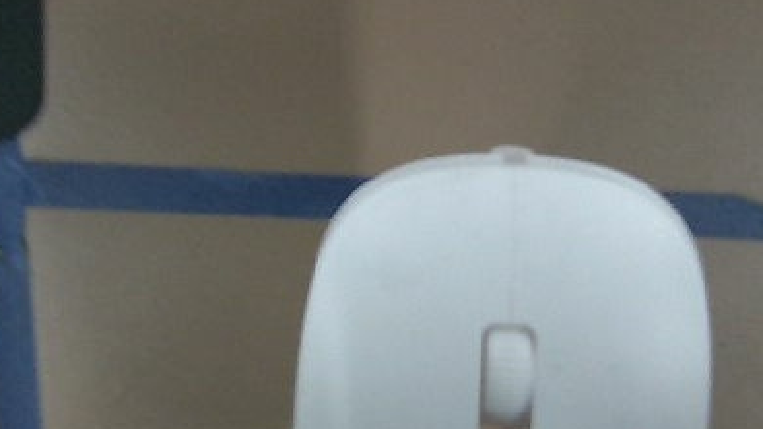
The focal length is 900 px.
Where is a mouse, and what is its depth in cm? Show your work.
Position in the image: (503, 391)
Edges: (296, 408), (707, 408)
Size in pixels = 707 - 296 = 411 px
Physical size ≈ 6.2 cm
Depth = focal length · physical size / size in pixels = 900 · 6.2 / 411 = 13.6 cm
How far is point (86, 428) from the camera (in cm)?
20.5
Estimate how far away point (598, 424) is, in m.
0.135
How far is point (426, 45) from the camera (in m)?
0.184
